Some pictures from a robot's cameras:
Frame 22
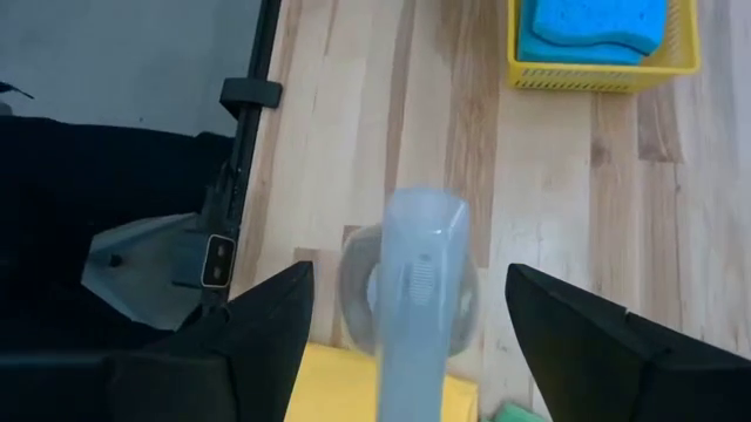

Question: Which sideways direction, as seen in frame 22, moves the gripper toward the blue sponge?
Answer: right

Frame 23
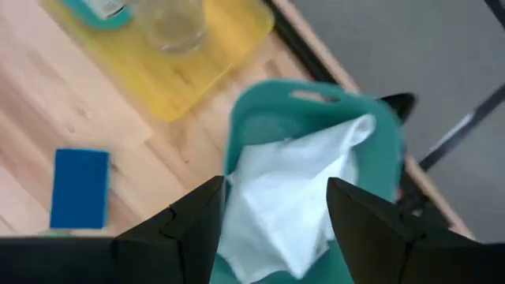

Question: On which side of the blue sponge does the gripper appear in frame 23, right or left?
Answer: right

